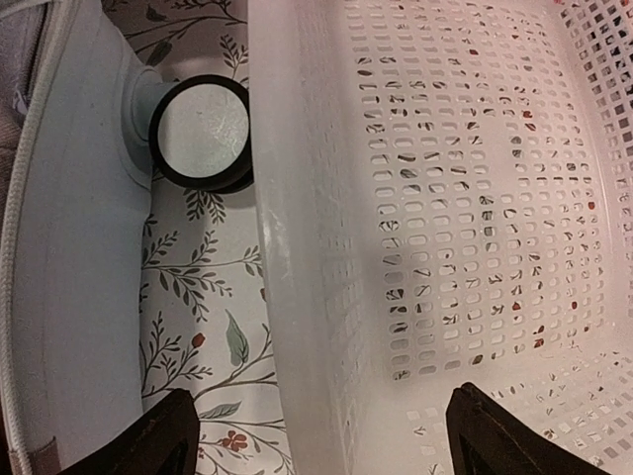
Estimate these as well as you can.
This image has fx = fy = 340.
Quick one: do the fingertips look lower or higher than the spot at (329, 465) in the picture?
higher
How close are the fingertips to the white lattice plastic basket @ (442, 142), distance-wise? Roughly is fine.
~16 centimeters
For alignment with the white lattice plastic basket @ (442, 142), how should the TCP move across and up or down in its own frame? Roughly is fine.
7 centimeters to the right and 6 centimeters up
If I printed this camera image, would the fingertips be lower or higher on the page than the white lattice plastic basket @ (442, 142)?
lower
